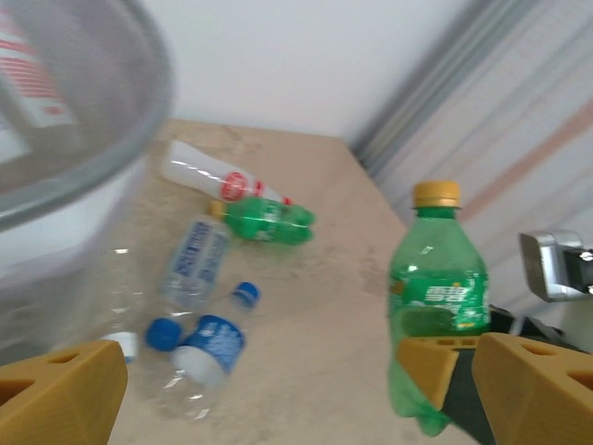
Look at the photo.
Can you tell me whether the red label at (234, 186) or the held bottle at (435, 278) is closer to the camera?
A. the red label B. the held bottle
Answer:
B. the held bottle
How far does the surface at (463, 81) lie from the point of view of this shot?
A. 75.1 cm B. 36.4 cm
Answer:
A. 75.1 cm
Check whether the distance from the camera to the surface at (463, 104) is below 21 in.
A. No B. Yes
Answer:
A. No
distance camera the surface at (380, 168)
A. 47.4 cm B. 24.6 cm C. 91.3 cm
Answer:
C. 91.3 cm
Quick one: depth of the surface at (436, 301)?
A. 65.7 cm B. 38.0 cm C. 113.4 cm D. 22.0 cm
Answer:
D. 22.0 cm
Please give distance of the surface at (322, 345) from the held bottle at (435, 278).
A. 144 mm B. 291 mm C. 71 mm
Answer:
B. 291 mm
